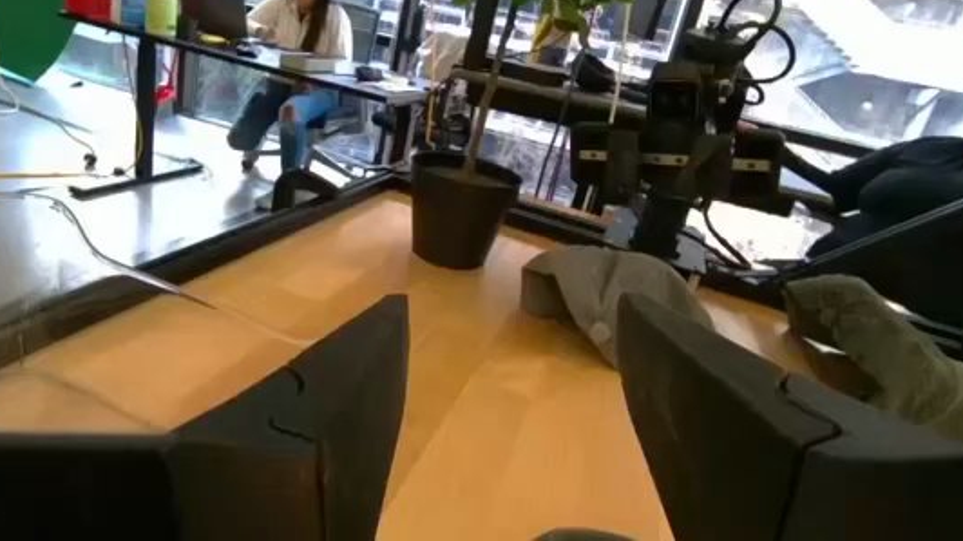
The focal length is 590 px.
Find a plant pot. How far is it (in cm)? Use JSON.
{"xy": [462, 205], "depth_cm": 57.0}
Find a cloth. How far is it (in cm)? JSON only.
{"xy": [578, 279], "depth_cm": 49.0}
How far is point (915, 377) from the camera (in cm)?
43.7
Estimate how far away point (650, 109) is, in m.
0.58
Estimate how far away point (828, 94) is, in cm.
257.5
